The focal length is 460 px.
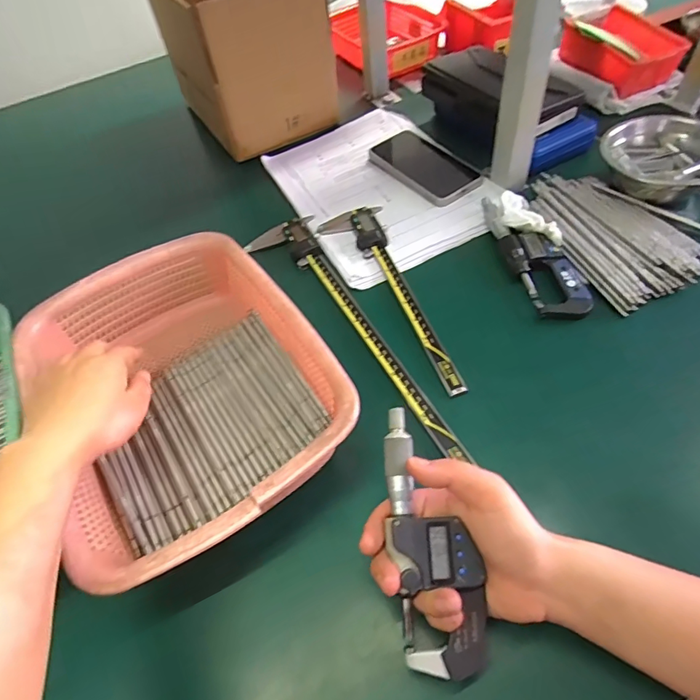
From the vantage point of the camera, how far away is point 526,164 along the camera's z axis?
1.713ft

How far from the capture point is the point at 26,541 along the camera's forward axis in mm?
229

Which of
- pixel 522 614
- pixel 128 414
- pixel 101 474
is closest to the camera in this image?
pixel 522 614

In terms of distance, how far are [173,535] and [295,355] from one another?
0.552ft

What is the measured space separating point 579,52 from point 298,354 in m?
0.587

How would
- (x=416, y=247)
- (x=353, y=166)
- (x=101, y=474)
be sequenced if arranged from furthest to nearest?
(x=353, y=166) → (x=416, y=247) → (x=101, y=474)

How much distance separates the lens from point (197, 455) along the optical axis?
0.374 meters

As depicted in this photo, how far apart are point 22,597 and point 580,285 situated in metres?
0.477

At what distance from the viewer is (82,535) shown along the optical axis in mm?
310

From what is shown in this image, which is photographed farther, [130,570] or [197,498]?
[197,498]

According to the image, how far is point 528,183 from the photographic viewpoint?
0.546 metres

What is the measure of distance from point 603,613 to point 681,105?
632 millimetres

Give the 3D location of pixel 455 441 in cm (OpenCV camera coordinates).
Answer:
(8.5, 7.5, 37.6)

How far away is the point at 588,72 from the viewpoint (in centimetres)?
62.4

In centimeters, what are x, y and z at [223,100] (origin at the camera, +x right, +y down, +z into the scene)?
(-16.1, -31.7, 59.6)

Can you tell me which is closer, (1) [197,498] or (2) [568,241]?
(1) [197,498]

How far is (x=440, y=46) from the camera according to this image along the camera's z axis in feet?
2.497

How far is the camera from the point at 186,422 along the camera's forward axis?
393mm

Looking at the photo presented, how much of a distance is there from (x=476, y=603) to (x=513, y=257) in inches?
12.97

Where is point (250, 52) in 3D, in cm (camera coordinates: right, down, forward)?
(-12.2, -36.3, 57.4)

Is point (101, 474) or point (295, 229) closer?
point (101, 474)

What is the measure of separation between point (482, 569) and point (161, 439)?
0.885 feet

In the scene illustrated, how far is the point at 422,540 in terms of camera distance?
0.914 ft
